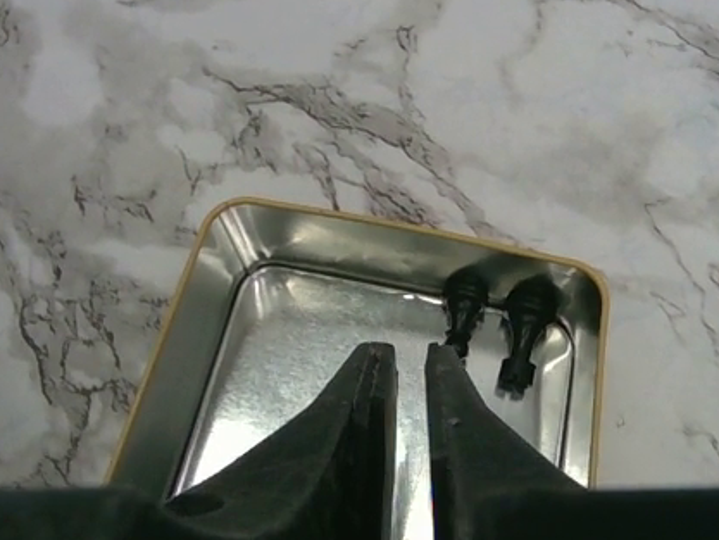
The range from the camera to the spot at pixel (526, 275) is 24.5 centimeters.
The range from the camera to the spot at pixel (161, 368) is 23.7 centimeters.
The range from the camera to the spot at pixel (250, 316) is 25.6 centimeters.
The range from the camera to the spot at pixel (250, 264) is 26.5 centimeters.
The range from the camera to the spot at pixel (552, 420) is 23.9 centimeters.
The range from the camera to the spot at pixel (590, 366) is 24.2 centimeters.
